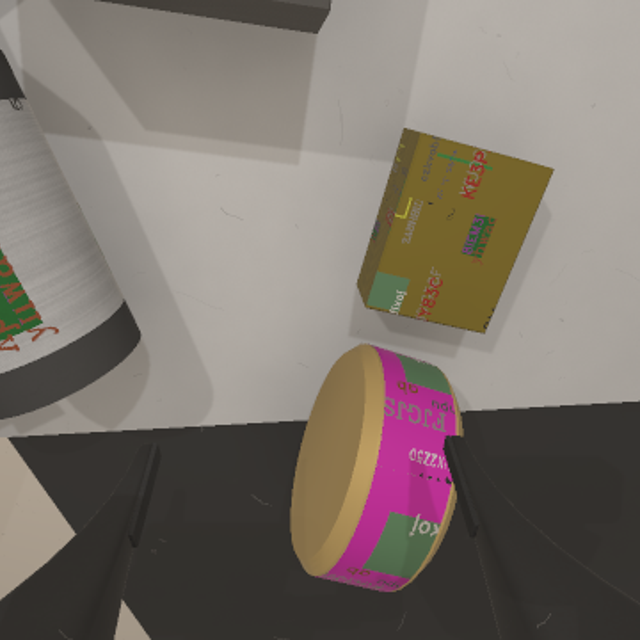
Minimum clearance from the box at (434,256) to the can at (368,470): 1.3 cm
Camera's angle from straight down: 24 deg
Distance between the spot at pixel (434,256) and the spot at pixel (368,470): 7.7 cm
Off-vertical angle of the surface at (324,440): 0 deg
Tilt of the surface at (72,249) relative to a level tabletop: 73 deg
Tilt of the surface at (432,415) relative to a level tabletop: 62 deg
